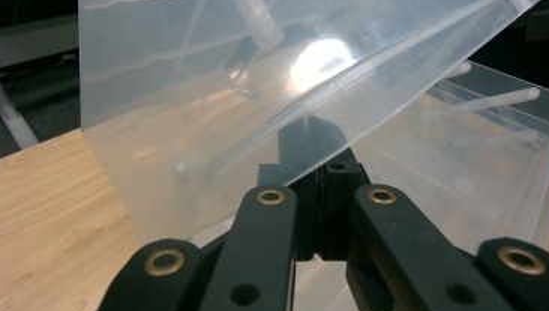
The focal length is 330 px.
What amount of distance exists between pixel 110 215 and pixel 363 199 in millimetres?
344

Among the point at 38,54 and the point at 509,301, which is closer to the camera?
the point at 509,301

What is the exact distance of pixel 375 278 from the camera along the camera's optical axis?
0.254 ft

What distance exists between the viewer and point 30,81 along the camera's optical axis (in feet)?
5.650

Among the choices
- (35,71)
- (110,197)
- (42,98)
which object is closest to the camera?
(110,197)

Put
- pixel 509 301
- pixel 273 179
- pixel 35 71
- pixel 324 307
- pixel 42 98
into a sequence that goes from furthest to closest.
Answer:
1. pixel 35 71
2. pixel 42 98
3. pixel 324 307
4. pixel 273 179
5. pixel 509 301

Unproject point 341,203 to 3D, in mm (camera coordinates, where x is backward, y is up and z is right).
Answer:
(-89, -13, 18)

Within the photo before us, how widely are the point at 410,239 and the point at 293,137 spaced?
5.0 centimetres

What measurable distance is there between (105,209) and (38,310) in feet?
0.357

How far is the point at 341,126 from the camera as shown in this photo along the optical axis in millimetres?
101

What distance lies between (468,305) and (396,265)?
0.48 inches

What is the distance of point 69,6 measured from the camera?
1739mm

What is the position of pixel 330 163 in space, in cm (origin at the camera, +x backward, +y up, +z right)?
(-9.3, -0.2, 1.6)

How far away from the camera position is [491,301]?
4.8cm

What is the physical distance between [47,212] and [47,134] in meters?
1.318

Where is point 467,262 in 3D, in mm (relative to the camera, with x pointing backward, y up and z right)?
(-56, -18, 33)

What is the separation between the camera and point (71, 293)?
0.290 m

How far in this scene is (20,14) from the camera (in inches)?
61.46

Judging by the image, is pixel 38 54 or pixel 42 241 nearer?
pixel 42 241

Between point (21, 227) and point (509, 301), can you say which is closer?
point (509, 301)

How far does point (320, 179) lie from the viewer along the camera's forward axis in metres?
0.092

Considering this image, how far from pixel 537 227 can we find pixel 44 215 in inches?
21.64

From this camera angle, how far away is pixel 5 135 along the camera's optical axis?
54.98 inches
